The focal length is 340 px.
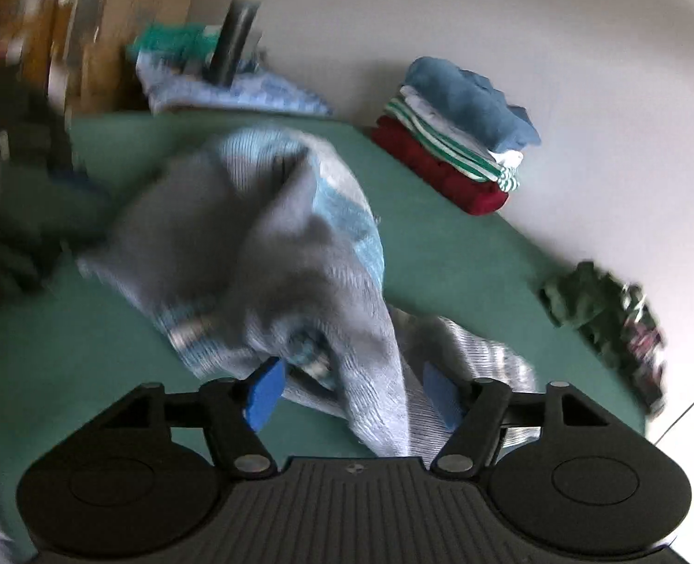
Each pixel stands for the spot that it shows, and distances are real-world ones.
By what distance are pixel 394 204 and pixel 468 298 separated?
173 mm

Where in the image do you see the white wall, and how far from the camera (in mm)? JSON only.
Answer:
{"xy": [603, 132], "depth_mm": 458}

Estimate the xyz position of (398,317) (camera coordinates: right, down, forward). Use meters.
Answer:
(0.042, 0.029, 0.278)

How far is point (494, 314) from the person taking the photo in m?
0.361

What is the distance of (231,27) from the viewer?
52.4 centimetres

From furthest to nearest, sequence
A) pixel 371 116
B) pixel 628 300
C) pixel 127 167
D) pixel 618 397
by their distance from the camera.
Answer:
pixel 371 116 > pixel 628 300 > pixel 618 397 > pixel 127 167

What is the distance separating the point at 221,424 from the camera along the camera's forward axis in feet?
0.226

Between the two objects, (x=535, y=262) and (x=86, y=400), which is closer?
(x=86, y=400)

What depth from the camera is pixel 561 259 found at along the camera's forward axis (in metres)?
0.591

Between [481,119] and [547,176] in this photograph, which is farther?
[547,176]

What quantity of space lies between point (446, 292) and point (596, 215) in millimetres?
426

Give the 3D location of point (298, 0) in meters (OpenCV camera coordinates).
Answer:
(-0.164, -0.901, 0.820)

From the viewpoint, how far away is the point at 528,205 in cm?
61.0

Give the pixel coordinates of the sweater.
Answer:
[263, 255]

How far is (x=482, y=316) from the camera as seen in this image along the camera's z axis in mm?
348

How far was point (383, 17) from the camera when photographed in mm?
674

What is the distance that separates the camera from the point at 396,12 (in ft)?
2.125

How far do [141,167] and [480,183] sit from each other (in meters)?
0.503

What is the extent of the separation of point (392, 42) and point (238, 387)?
86.8cm
